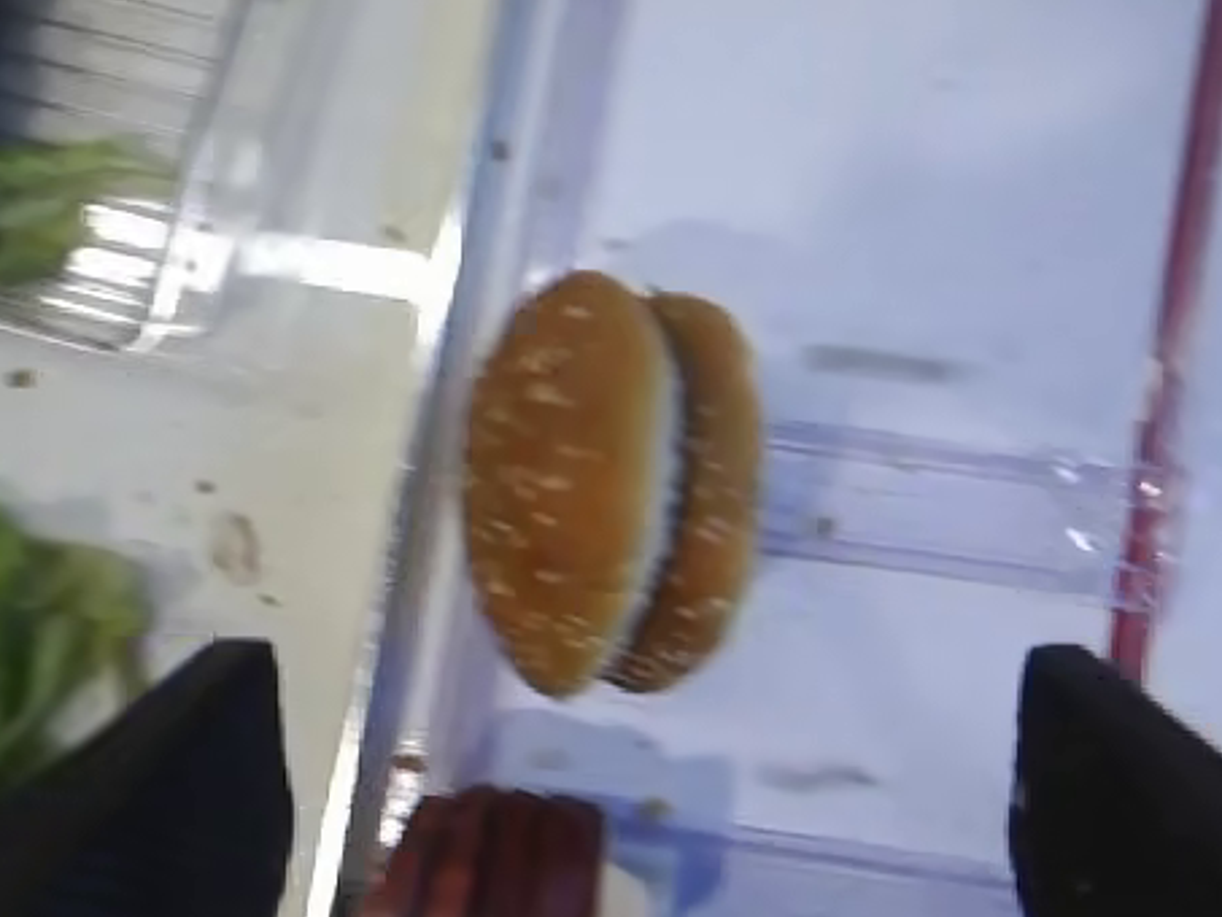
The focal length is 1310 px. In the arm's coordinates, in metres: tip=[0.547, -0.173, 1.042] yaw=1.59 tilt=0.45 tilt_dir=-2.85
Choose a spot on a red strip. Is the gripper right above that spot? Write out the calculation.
Red strip: at (1150, 527)
Where the gripper would land: (738, 581)
Error right in the picture ≈ 0.103 m
Error up in the picture ≈ 0.008 m
Picture right, in the arm's axes = (cos(yaw), sin(yaw)) = (cos(1.59), sin(1.59)) = (-0.019, 1.000)
Picture up, in the arm's axes = (-sin(yaw), cos(yaw)) = (-1.000, -0.019)
Move = error right * picture right + error up * picture up = 0.103 * (-0.019, 1.000) + 0.008 * (-1.000, -0.019) = (-0.010, 0.103) m
Goal = tip + move = (0.547, -0.173) + (-0.010, 0.103) = (0.537, -0.070) m
Length of the move = sqrt((-0.010)^2 + 0.103^2) = 0.103 m
Lined up (within 0.02 m)? 0.103 >= 0.02, so no
